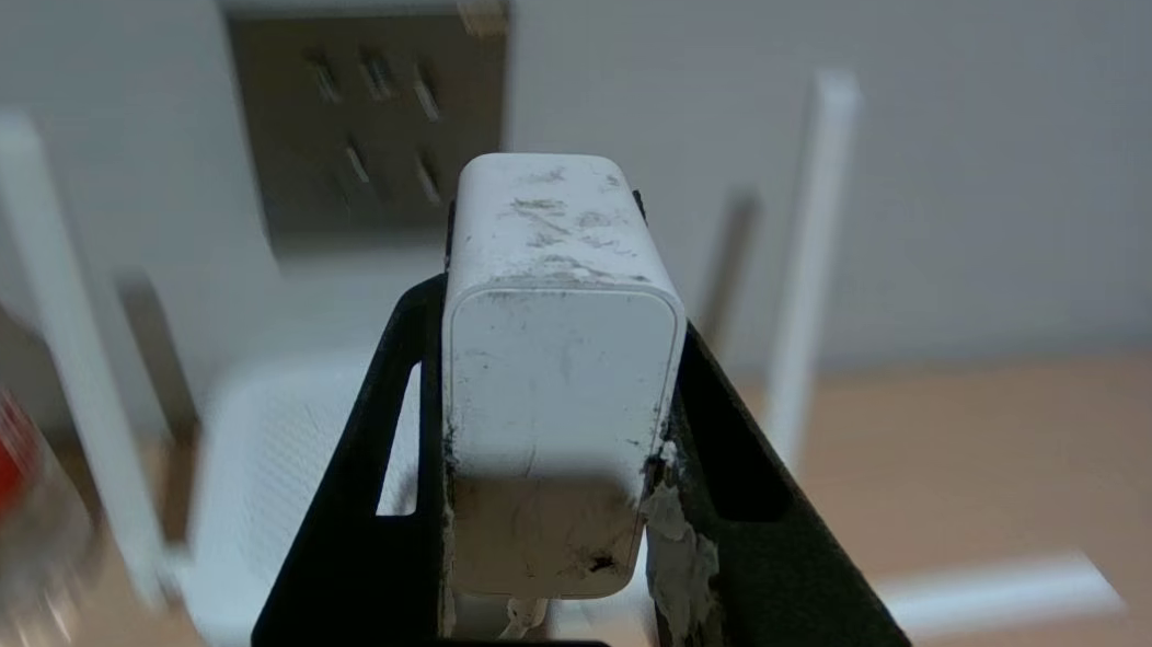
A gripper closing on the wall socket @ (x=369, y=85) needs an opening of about 8.7cm.
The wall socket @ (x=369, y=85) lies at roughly 23.8cm from the camera.
